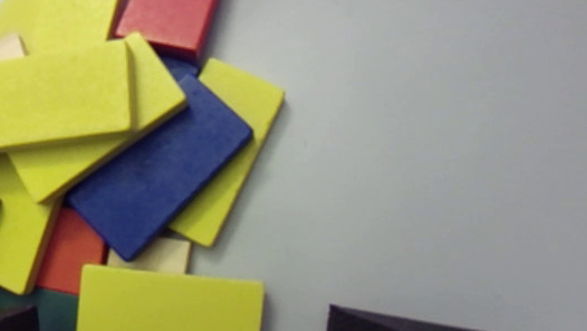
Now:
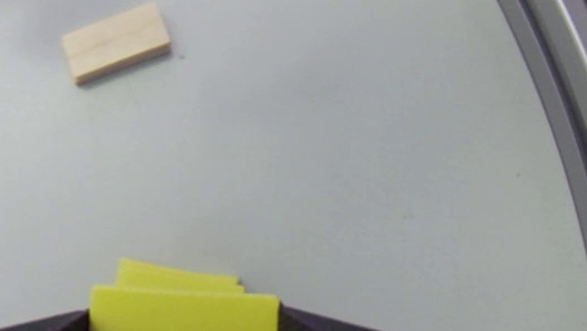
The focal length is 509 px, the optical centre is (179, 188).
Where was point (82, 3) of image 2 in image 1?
out of view
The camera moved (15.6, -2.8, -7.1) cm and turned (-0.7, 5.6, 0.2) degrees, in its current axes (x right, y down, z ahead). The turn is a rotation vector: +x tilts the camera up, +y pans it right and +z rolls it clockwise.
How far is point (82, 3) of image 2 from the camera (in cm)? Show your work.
Same point in image 1: out of view, so can't triangulate
Estimated depth ≈ 20.0 cm
